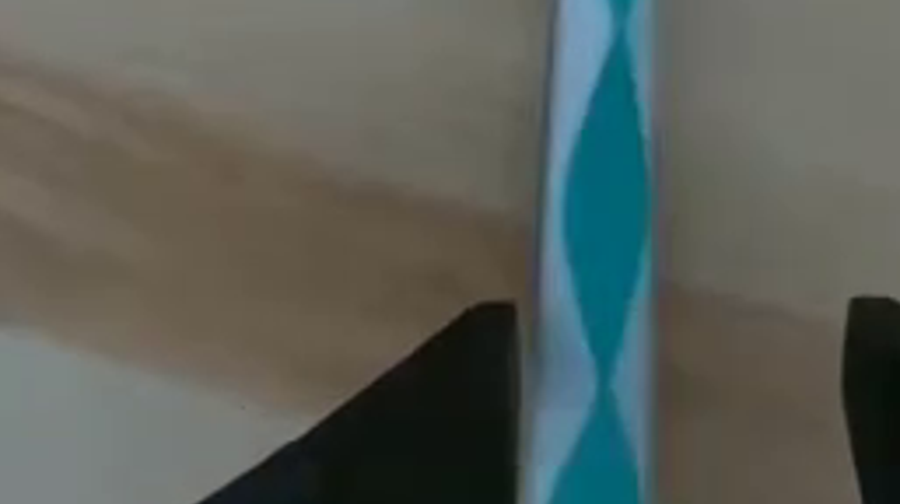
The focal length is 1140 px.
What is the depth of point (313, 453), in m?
0.07
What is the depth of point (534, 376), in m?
0.13
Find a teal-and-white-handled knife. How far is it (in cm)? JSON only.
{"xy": [607, 218], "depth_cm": 13.0}
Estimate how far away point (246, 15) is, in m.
0.13
